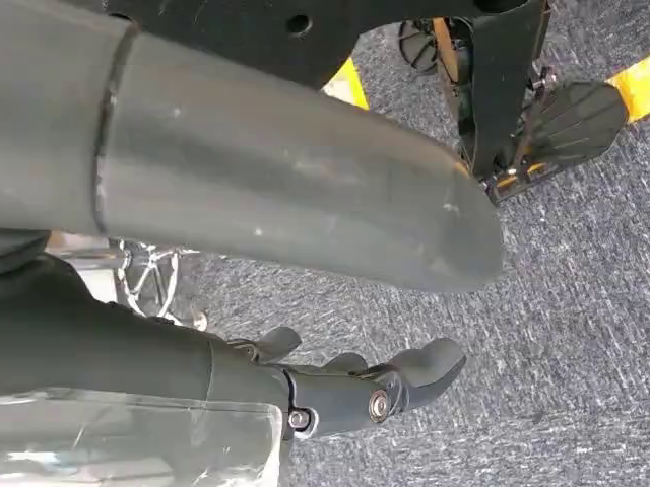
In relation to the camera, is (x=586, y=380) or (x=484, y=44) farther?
(x=586, y=380)

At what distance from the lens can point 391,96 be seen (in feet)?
2.349

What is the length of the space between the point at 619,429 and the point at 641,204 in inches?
10.71

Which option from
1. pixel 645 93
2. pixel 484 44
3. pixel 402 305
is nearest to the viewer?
pixel 484 44

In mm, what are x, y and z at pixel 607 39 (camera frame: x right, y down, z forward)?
(337, -244, 504)

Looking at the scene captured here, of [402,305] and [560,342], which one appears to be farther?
[402,305]

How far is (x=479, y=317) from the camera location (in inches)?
24.39

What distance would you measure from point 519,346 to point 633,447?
16.8cm

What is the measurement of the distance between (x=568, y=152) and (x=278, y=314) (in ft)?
1.949

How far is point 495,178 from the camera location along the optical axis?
57.6 centimetres

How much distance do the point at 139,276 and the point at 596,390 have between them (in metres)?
1.047

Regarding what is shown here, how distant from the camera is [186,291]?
1.104 meters

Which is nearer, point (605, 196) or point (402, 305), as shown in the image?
point (605, 196)

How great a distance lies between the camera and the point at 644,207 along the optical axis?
48.6 centimetres

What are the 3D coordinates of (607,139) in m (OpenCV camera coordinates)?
(0.332, -0.123, 0.498)

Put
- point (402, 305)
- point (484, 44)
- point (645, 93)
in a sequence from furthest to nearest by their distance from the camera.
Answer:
point (402, 305)
point (645, 93)
point (484, 44)

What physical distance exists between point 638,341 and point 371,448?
1.485ft

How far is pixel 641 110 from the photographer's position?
0.484 meters

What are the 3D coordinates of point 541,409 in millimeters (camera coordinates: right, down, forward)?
(288, 221, 566)

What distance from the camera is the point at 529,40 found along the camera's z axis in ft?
0.948

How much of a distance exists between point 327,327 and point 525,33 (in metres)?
0.615

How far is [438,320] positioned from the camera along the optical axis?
2.176ft

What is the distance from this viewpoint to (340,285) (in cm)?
78.7
